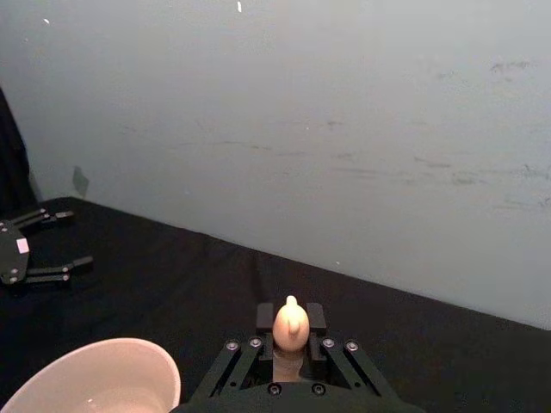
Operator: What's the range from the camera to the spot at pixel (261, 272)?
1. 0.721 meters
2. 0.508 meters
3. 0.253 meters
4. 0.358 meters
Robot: 2
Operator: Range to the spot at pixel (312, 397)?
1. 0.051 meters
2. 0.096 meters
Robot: 2
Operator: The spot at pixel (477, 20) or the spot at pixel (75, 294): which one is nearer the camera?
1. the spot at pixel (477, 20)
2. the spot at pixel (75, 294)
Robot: 1
